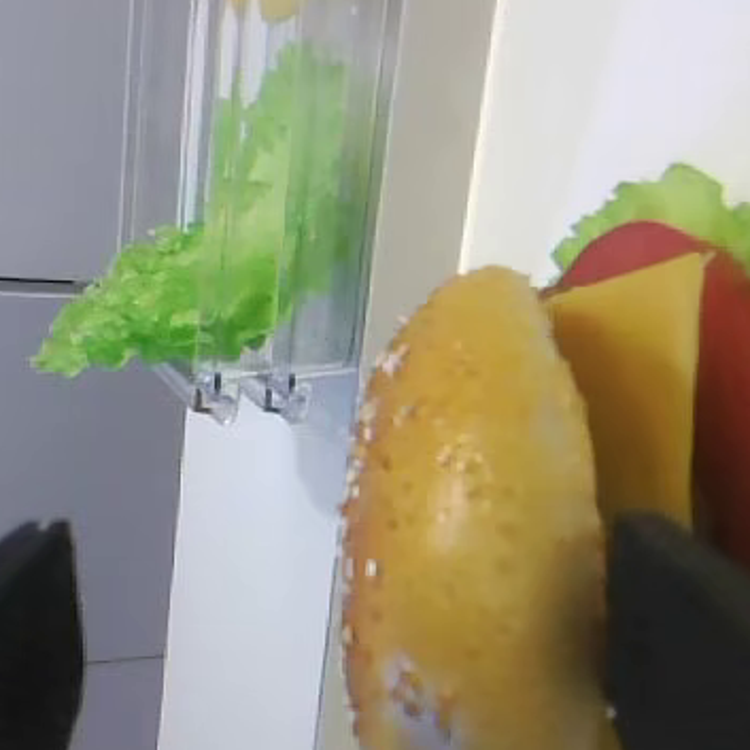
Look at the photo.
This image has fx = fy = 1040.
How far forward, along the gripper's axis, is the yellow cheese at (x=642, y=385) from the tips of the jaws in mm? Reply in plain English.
The yellow cheese at (x=642, y=385) lies ahead of the gripper tips, along the gripper axis, by 49 millimeters.

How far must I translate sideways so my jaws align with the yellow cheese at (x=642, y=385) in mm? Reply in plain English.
The side offset from the fingertips to the yellow cheese at (x=642, y=385) works out to 49 millimeters right.

